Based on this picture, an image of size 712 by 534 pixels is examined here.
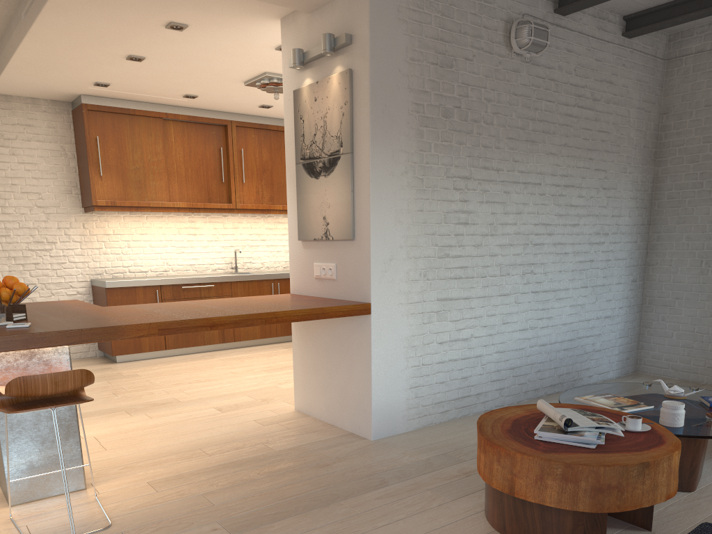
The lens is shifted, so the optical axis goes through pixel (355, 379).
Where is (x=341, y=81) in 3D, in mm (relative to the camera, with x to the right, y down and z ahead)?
(-88, -1836, 3723)

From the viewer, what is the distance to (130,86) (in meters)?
5.96

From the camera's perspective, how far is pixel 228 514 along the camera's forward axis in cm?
297

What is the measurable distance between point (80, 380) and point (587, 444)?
2219 millimetres

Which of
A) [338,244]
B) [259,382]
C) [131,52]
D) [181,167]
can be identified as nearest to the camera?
[338,244]

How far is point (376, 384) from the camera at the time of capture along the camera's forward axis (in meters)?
3.99

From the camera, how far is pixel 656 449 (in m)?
2.51

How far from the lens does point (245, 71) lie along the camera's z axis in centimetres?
550

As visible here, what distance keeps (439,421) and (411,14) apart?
104 inches

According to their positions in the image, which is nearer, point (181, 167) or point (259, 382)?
point (259, 382)

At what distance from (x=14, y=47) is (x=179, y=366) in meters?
3.15

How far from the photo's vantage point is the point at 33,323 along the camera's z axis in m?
3.05

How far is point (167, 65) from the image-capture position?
17.2 feet

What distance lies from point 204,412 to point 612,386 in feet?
9.75

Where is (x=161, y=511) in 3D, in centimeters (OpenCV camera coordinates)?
(-97, 66, 302)

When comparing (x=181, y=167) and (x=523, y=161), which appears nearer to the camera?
(x=523, y=161)

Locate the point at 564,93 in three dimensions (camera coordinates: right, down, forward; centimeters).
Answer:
(159, -218, 462)

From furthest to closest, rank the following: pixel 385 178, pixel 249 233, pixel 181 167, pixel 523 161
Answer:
pixel 249 233
pixel 181 167
pixel 523 161
pixel 385 178

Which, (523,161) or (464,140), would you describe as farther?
(523,161)

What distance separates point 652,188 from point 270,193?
14.5ft

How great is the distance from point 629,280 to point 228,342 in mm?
4555

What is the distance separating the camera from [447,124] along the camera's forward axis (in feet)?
13.0

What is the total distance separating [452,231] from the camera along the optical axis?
4165 millimetres
